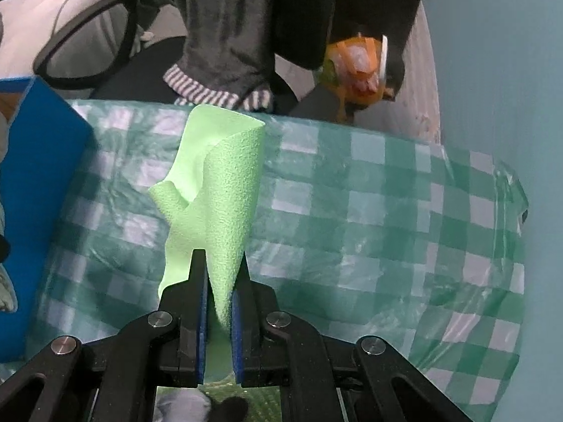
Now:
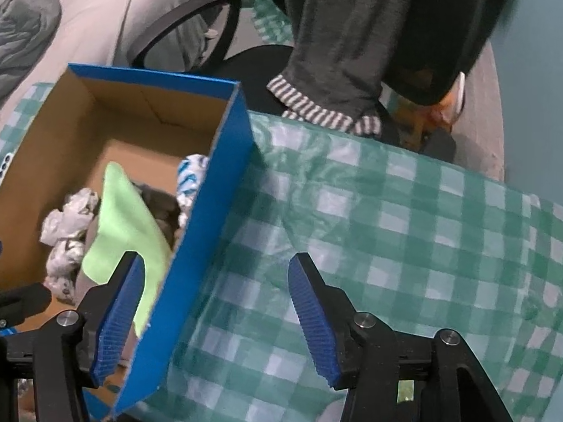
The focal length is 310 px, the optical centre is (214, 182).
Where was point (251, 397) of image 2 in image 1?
hidden
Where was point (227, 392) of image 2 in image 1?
hidden
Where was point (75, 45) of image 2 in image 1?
[10, 63]
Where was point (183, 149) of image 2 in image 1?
hidden
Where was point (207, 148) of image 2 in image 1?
hidden
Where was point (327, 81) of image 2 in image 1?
[217, 63]
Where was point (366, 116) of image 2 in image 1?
[255, 91]
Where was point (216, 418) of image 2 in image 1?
hidden
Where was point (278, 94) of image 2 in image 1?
[172, 83]
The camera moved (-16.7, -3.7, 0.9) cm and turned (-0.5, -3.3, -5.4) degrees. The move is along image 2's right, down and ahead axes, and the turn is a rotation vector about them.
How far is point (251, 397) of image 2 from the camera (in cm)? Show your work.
Match in image 1: hidden, so can't triangulate
Depth ≈ 25.2 cm
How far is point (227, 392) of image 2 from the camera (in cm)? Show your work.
Match in image 1: hidden, so can't triangulate
Depth ≈ 25.9 cm
